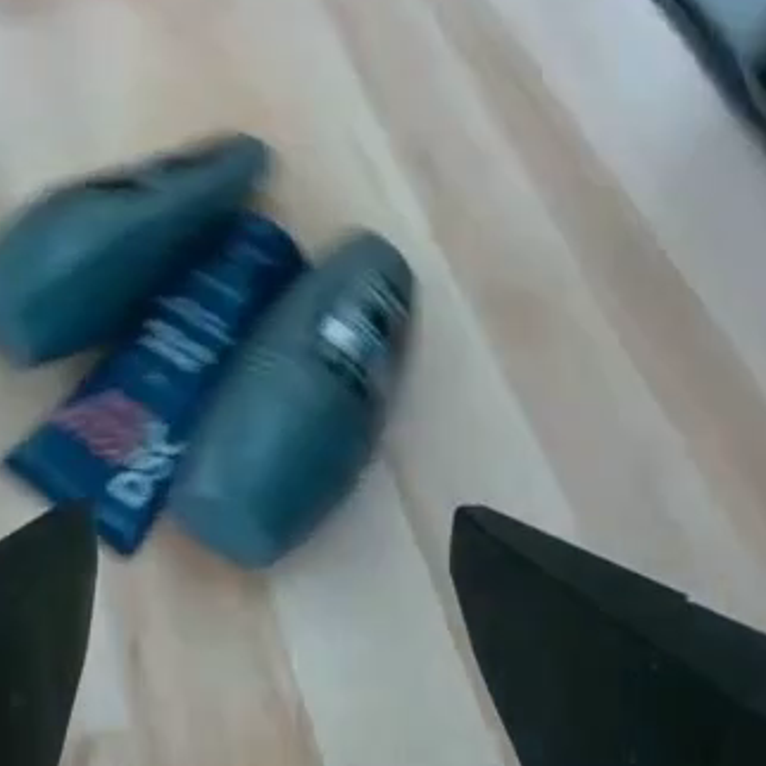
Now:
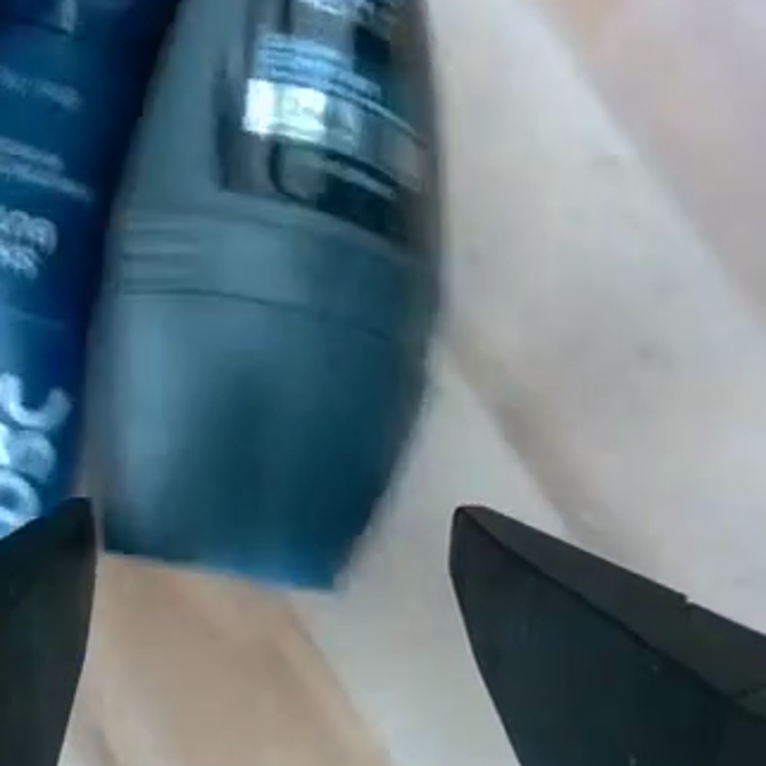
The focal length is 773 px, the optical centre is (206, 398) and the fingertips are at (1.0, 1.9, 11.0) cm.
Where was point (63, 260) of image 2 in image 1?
[207, 371]
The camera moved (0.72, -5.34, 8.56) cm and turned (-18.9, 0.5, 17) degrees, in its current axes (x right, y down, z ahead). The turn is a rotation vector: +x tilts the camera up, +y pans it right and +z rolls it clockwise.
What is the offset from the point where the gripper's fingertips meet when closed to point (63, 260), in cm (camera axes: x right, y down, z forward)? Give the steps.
Same point in image 1: (207, 371)
Lens distortion: small
With the camera's turn undone = (207, 371) rotated by (18.9, -0.5, -17) degrees = (152, 109)
Disparity in y = 109 - 260 = -151 px
Pixels from centre = 109 - 398 = -289 px
Depth = (focal length × move down - pixels from centre × move ahead) / disparity = (773 × (-5.34) - (-289) × 8.56) / (-151) = (-4127.82 - (-2473.84)) / (-151) = -1653.98 / (-151) = 11.0 cm
Right of the camera = (x - centre x) × depth / focal length = (63 - 206) × 11.0 / 773 = -2.0 cm
Down from the camera = (y - centre y) × depth / focal length = (260 - 398) × 11.0 / 773 = -2.0 cm
Offset = (right, down, depth) - fingertips = (-2.0, -2.0, 11.0) - (1.0, 1.9, 11.0) = (-3.0, -3.9, 0.0) cm
If I closed now, would that point be between the fingertips? no
